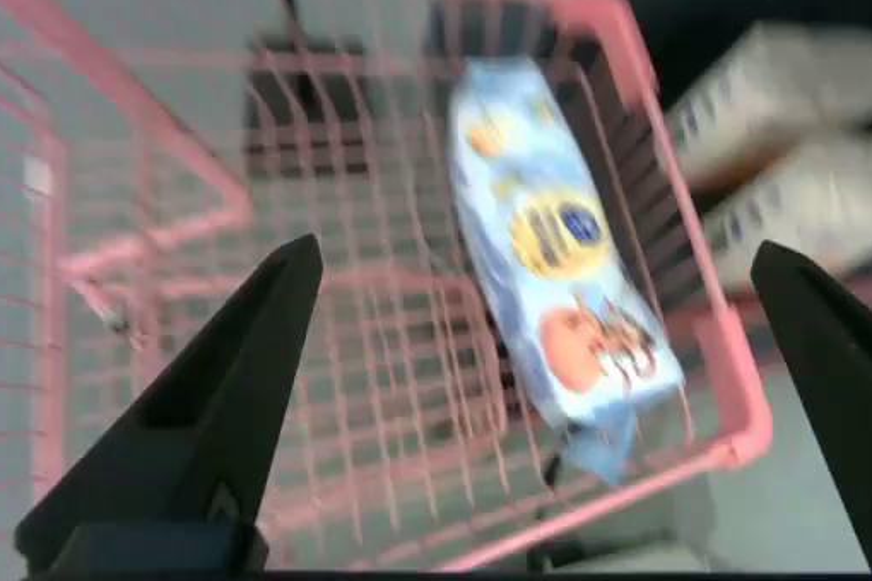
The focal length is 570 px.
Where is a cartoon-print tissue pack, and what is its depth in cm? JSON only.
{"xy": [580, 330], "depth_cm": 30.8}
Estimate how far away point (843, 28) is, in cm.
62.7
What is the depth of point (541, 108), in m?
0.348
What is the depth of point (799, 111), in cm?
45.9
